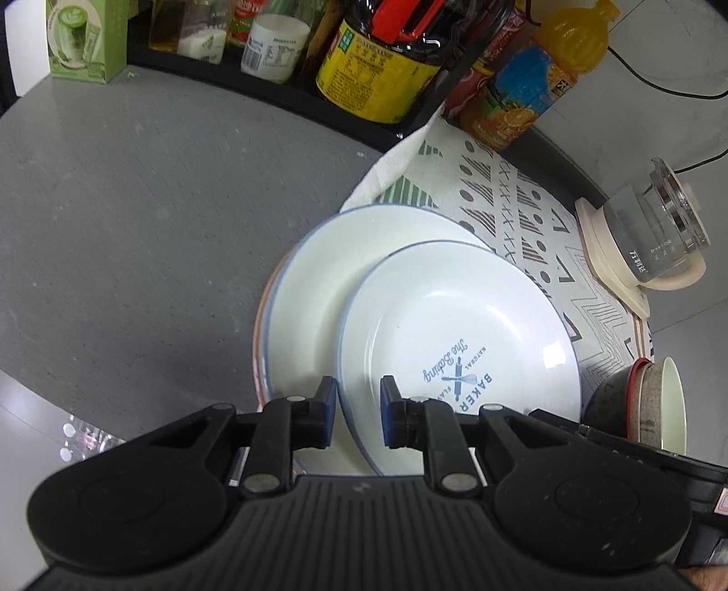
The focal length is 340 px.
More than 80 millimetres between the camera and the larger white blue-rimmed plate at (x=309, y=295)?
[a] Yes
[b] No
a
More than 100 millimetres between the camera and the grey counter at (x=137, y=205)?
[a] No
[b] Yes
b
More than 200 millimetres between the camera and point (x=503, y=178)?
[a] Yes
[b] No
a
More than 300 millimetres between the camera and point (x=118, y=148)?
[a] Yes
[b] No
b
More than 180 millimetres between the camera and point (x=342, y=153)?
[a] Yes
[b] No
a
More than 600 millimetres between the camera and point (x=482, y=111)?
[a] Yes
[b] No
b
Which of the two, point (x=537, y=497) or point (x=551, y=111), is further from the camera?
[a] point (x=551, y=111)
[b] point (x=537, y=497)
a
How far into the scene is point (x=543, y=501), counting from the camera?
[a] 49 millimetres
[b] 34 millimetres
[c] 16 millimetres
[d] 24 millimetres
a
